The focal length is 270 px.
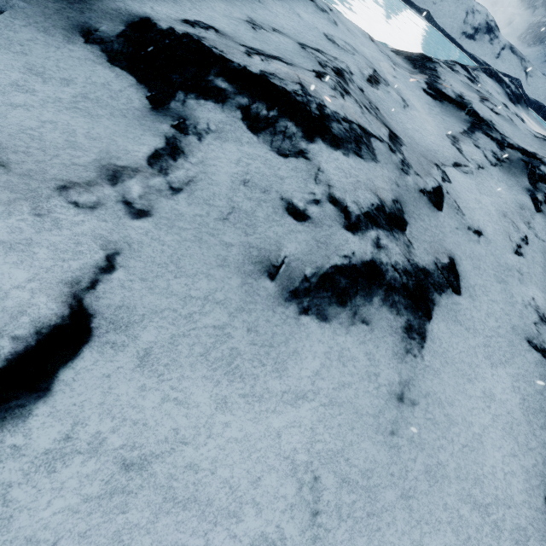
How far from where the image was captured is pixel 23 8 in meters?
2.48

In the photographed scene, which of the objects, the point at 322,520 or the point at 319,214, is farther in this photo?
the point at 319,214

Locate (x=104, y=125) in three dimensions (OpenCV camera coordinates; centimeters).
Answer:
(-137, -120, 222)

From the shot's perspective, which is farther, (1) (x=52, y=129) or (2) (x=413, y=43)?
(2) (x=413, y=43)

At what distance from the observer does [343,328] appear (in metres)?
2.34

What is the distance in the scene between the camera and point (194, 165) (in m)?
2.32

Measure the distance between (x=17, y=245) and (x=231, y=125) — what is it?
2.03 meters

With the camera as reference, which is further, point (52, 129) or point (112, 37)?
point (112, 37)

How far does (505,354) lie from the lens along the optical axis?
332 cm

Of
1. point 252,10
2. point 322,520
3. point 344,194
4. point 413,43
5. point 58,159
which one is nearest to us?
point 322,520

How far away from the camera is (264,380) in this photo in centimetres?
185

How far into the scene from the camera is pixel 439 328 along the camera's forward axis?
3.00 meters

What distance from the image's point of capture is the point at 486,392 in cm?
288

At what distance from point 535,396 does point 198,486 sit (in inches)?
150

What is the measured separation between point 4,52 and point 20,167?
1363mm

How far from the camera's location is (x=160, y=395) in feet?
5.06

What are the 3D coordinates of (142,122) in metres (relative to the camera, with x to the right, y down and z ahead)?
(-1.14, -1.31, 2.38)

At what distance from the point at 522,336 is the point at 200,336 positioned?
4.20 m

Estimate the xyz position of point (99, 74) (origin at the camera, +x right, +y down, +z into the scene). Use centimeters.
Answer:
(-158, -180, 248)

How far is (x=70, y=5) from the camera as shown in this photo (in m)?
2.70

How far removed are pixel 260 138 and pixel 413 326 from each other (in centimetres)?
246

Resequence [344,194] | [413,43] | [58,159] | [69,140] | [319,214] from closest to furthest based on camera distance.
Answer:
[58,159] → [69,140] → [319,214] → [344,194] → [413,43]

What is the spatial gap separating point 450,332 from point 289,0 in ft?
26.2
